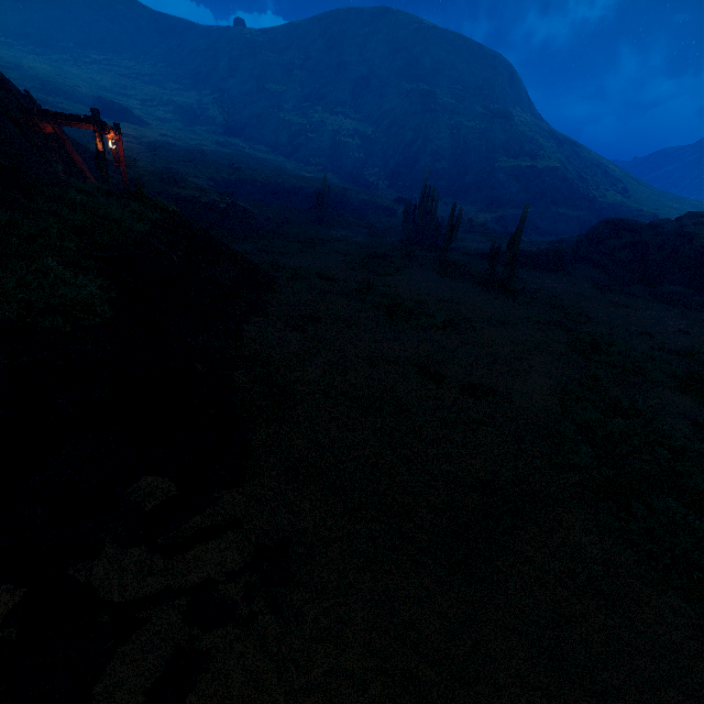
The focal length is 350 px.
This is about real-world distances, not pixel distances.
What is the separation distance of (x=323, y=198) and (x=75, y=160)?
64.0 ft

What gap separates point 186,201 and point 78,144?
607 centimetres

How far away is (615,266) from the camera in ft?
75.0

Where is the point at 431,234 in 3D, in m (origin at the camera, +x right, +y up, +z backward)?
(5.99, 8.80, -26.44)

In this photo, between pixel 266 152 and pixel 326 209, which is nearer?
pixel 326 209

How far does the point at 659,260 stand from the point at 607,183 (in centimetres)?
5710

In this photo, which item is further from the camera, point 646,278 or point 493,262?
point 646,278

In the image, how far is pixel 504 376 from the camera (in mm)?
8578

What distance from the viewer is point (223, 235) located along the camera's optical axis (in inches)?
844

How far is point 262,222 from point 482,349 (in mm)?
20325

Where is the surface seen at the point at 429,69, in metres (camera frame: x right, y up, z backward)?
(16.92, 61.57, -76.81)

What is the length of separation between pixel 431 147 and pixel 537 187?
18.3 meters

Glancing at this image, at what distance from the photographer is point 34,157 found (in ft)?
38.1

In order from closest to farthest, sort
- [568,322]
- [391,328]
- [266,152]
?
[391,328] → [568,322] → [266,152]

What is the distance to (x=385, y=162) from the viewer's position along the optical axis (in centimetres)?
5928

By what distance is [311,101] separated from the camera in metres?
71.3

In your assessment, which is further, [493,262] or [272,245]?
[272,245]

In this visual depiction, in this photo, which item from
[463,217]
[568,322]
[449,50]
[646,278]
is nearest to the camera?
[568,322]

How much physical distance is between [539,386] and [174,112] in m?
81.1

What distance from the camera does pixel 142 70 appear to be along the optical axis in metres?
77.5

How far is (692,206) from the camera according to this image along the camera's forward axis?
77812mm

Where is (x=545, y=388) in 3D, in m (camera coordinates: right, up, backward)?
(4.49, -0.86, -8.20)

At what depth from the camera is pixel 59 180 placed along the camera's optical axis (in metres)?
9.49
